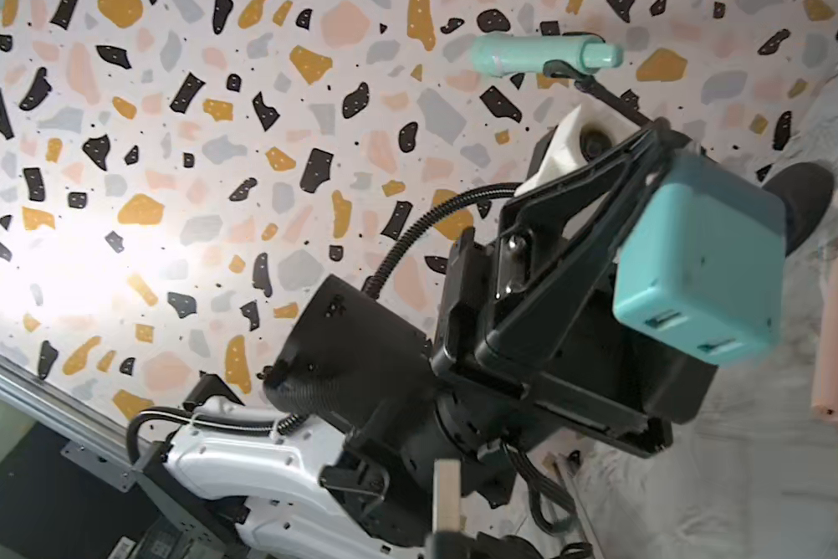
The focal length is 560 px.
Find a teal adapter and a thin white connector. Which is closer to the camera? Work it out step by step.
Teal adapter: pixel (700, 269), depth ≈ 14.5 cm
Thin white connector: pixel (445, 490), depth ≈ 10.2 cm
Depths: 10.2 < 14.5
Answer: thin white connector
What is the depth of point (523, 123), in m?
0.731
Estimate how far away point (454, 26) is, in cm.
71.4
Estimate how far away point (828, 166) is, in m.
0.562
